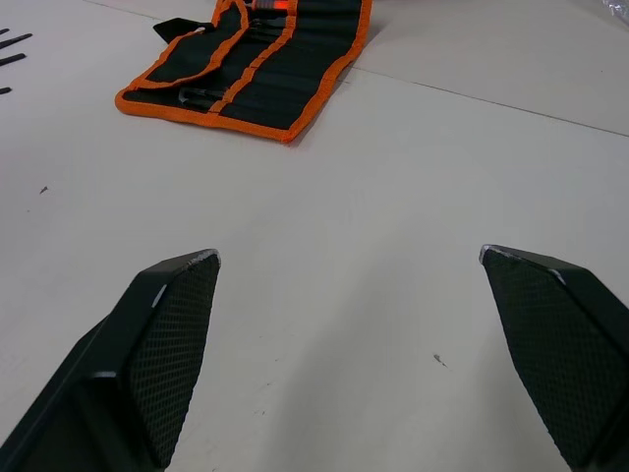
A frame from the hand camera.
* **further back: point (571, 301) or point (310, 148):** Point (310, 148).
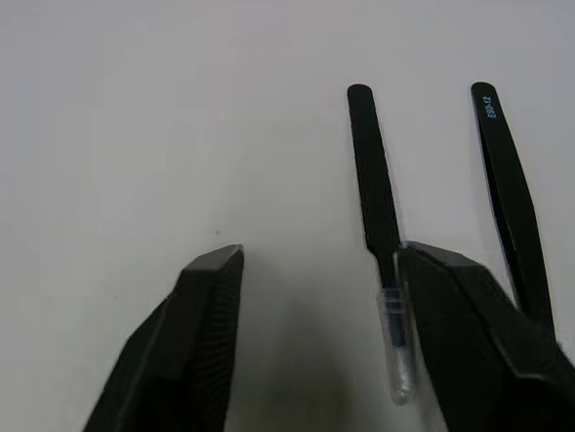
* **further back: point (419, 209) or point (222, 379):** Point (419, 209).
